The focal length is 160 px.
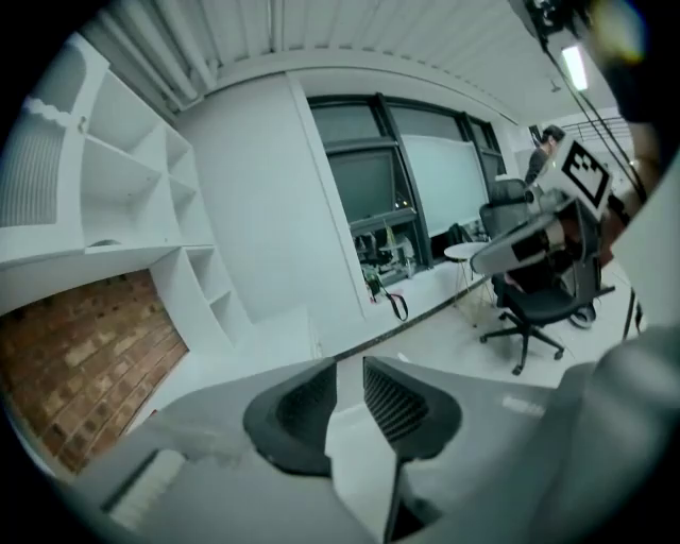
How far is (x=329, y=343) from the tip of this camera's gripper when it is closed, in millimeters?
1316

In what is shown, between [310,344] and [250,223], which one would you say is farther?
[250,223]

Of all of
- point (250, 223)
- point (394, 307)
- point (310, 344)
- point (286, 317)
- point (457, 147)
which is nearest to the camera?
point (310, 344)

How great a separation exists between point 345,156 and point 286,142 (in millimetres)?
635

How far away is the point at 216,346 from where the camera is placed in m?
0.549

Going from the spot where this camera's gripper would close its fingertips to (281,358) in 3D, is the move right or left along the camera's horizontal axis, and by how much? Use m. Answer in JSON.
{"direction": "left", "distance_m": 0.227}

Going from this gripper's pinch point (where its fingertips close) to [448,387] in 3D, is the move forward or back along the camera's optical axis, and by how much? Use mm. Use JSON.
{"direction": "back", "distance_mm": 59}

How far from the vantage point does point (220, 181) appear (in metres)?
0.869

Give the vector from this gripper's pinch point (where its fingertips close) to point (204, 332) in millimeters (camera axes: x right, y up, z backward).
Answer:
(-597, -187, -419)

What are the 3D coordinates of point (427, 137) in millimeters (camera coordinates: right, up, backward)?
(1062, 1756, -1529)

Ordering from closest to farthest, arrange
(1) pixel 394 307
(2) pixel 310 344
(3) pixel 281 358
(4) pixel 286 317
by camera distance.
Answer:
(3) pixel 281 358 < (2) pixel 310 344 < (4) pixel 286 317 < (1) pixel 394 307

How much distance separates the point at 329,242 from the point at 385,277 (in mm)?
837

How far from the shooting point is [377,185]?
5.011ft

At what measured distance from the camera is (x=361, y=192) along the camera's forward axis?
1502 millimetres

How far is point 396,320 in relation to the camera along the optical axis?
145.6 cm

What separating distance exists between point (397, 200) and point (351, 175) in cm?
60.2

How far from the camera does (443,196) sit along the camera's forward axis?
1.712 meters

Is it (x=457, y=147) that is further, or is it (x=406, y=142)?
(x=457, y=147)

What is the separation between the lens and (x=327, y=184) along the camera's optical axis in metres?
1.086

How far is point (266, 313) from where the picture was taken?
3.672ft

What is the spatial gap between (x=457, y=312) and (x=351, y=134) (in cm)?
217.7

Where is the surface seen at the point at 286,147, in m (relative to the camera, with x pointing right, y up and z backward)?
(-0.422, 0.937, -0.950)

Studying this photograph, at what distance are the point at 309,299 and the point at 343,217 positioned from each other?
672 mm

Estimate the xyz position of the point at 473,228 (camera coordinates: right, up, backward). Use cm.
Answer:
(191.9, 68.9, -195.8)

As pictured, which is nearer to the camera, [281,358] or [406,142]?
[281,358]

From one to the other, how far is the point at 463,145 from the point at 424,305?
2515 mm

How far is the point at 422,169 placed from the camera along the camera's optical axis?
5.172ft
